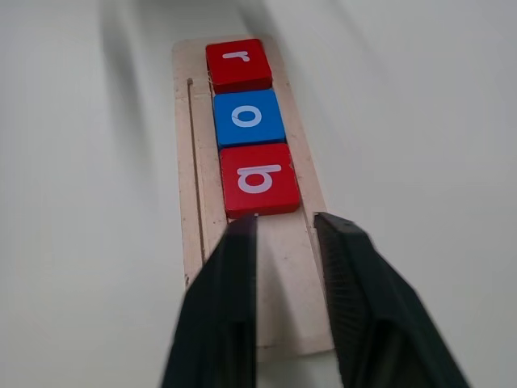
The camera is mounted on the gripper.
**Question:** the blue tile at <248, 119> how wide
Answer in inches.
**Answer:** 1.2

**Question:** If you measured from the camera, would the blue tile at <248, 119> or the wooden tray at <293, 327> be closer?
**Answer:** wooden tray

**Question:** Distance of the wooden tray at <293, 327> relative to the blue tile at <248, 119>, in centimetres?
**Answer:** 9.3

